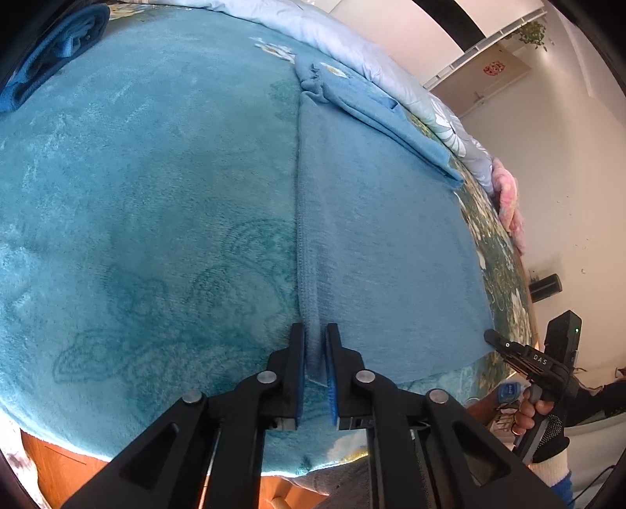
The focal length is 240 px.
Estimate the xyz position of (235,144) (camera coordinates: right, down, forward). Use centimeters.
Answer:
(-5.3, -8.8, 14.7)

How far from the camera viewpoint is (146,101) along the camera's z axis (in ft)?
0.377

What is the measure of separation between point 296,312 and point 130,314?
0.084 metres

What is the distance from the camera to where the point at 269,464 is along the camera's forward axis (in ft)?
0.293

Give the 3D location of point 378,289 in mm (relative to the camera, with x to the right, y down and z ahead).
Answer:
(47, 14, 166)

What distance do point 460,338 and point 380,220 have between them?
0.504ft

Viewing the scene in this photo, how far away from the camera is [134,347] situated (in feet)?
0.252

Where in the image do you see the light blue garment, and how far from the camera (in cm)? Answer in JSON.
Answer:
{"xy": [384, 251], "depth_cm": 18.5}

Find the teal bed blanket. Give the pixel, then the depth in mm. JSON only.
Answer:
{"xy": [149, 188], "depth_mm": 103}

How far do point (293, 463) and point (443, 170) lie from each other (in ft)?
1.391

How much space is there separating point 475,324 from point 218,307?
0.285 m

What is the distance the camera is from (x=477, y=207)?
512mm

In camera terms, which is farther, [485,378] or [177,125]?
[485,378]

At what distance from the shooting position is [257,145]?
158mm

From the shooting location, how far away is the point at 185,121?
129 millimetres

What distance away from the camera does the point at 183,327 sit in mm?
93

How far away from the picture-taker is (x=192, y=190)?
11.8cm

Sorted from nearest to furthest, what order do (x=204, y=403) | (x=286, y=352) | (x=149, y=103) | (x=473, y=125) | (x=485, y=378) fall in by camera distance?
(x=204, y=403) < (x=286, y=352) < (x=149, y=103) < (x=485, y=378) < (x=473, y=125)

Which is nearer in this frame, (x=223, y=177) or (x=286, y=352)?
(x=286, y=352)
